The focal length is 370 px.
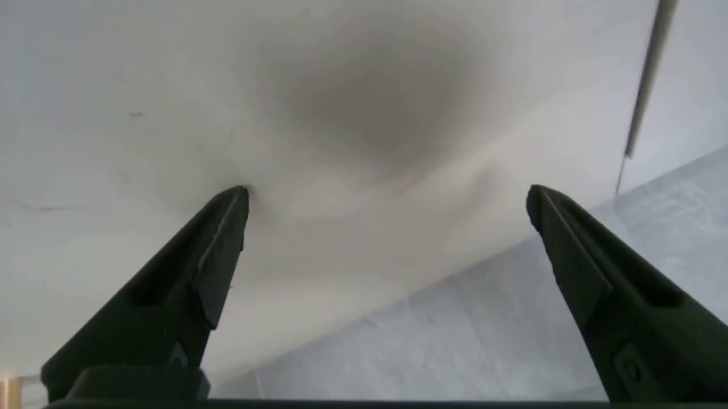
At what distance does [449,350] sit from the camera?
0.669m

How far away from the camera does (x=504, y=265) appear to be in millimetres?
633

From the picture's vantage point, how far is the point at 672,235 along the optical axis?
0.516 m

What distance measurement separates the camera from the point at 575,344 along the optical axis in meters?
0.564

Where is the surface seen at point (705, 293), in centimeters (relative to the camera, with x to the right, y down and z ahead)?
(45.4, 11.7, 49.0)

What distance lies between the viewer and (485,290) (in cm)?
64.7

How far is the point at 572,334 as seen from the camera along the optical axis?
566 millimetres

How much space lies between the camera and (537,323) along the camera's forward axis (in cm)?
59.6

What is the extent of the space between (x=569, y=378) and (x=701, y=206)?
30.7 centimetres

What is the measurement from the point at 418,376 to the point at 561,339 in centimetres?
26.3

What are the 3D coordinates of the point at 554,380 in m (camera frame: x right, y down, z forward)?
(0.296, 0.271, 0.573)

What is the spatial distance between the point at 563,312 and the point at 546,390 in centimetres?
12.3

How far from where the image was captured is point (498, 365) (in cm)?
62.1

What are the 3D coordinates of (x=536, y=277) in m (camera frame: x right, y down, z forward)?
(0.282, 0.119, 0.605)

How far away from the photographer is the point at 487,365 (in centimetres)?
63.1
